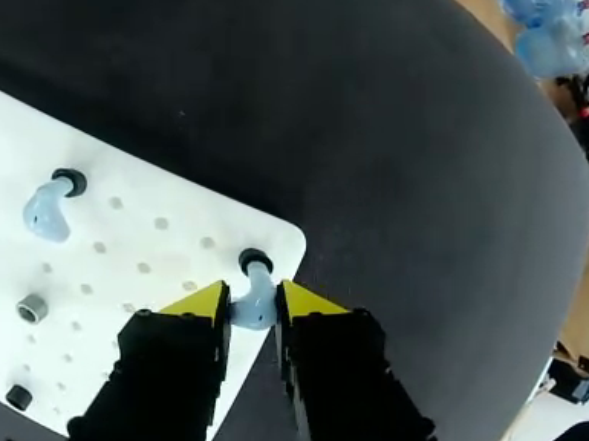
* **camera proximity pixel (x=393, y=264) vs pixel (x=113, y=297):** Pixel (x=113, y=297)
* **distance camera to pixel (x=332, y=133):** 14.5 cm
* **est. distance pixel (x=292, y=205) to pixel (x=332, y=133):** 3.8 cm
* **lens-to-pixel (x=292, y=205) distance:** 14.3 cm
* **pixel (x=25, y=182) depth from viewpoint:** 9.8 cm
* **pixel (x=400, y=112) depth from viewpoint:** 15.6 cm
